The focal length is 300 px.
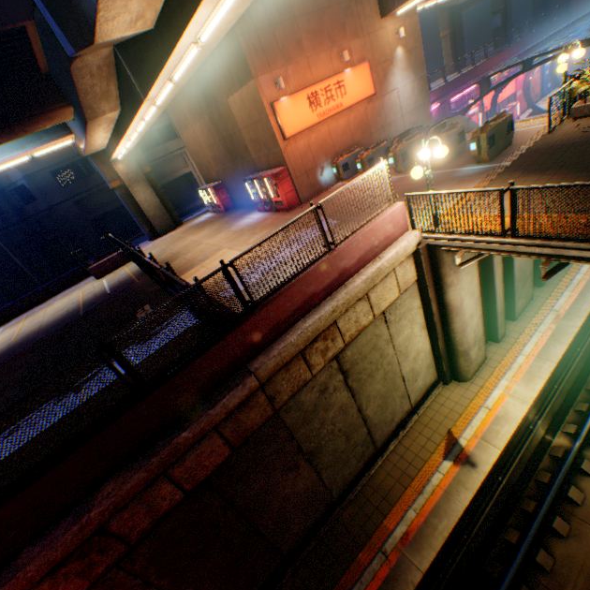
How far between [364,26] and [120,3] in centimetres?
1498

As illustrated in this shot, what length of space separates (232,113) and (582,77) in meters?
14.4

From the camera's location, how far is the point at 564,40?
76.0 feet

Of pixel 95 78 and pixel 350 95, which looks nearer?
pixel 95 78

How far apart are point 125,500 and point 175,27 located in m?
9.44

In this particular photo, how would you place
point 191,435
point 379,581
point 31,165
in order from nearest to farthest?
point 191,435 < point 379,581 < point 31,165

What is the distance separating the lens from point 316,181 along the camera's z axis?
1605 centimetres

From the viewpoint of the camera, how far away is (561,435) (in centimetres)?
965

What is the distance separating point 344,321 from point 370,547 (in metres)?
6.33

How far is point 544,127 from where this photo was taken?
37.3 ft

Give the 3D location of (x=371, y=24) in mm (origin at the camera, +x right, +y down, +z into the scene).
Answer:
(4038, -14297, 15950)

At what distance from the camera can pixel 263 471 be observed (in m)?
7.26

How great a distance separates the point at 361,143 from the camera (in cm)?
1726

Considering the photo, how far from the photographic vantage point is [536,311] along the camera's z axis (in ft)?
40.7

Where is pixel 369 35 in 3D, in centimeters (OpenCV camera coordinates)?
(396, -1381, 1602)

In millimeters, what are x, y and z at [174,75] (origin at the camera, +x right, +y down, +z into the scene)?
(-3514, -6411, 8790)

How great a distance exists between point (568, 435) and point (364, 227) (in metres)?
9.53

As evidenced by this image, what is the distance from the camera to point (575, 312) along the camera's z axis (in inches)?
460

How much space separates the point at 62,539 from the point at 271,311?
16.8 feet

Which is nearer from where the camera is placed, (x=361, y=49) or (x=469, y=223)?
(x=469, y=223)

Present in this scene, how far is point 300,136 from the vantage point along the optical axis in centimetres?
1496

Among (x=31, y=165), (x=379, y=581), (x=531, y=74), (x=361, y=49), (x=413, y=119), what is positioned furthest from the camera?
(x=531, y=74)

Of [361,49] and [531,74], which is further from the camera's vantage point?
[531,74]
